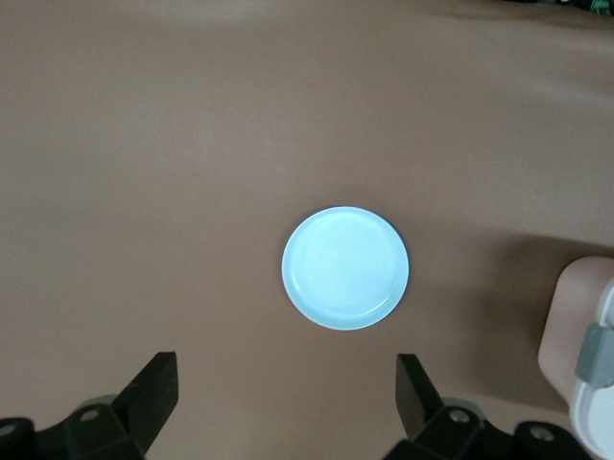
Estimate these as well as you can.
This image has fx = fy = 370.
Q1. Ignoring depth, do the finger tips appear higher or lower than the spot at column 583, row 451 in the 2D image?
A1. The finger tips are higher in the 2D image.

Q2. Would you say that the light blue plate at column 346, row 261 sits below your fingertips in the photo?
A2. Nope.

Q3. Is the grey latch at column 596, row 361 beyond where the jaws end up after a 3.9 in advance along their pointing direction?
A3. Yep

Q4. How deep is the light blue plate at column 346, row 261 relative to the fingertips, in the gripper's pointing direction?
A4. 39.5 cm ahead.

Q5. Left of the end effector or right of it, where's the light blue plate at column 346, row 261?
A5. The answer is right.

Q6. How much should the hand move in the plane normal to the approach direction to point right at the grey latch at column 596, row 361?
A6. It's 31.6 cm to the right and 9.4 cm down.

